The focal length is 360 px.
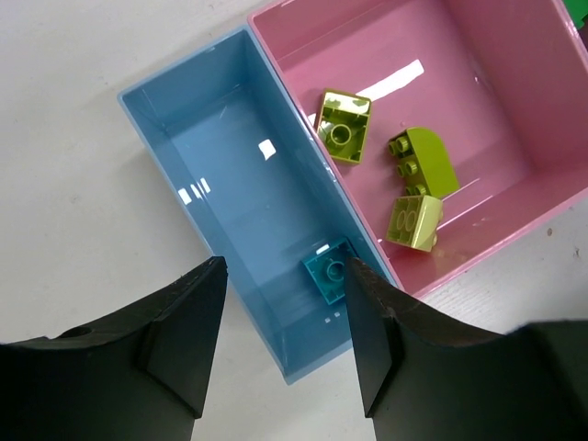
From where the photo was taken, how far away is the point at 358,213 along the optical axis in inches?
7.22

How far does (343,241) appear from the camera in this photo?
231 mm

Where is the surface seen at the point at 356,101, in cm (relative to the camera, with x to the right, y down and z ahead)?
(3.9, -7.9, 22.9)

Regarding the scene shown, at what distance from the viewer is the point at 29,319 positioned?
240 mm

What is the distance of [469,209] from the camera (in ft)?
0.84

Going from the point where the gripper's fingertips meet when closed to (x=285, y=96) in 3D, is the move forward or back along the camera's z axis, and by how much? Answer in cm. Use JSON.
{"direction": "forward", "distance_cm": 2.9}

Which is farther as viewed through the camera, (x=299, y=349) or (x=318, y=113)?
(x=318, y=113)

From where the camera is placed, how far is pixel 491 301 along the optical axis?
0.864ft

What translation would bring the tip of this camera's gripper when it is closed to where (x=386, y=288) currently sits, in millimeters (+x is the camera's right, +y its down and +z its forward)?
(32, 2, -45)

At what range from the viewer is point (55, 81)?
0.24 meters

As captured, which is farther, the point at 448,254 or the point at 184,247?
the point at 184,247

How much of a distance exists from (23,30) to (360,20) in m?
0.22

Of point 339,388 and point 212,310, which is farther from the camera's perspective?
point 339,388

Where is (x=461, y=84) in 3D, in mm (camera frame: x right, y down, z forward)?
(118, -101, 254)

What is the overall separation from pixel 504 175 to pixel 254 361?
223mm

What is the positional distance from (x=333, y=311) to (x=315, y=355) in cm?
4.8

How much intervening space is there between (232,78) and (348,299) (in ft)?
0.52

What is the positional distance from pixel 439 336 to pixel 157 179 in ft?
0.72

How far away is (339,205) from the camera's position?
0.642ft

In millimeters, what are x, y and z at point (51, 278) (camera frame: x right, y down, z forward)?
(-165, 36, 240)

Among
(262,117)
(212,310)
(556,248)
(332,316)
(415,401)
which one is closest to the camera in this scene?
(415,401)

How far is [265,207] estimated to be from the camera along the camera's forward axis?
247 millimetres

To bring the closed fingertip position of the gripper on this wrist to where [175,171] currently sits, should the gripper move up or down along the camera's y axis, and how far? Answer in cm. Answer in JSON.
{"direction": "up", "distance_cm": 4.6}

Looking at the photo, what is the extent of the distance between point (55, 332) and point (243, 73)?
8.36 inches

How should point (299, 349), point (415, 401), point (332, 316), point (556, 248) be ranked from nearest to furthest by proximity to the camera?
point (415, 401) < point (299, 349) < point (332, 316) < point (556, 248)

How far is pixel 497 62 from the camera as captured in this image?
0.24 m

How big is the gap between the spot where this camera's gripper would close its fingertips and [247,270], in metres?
0.10
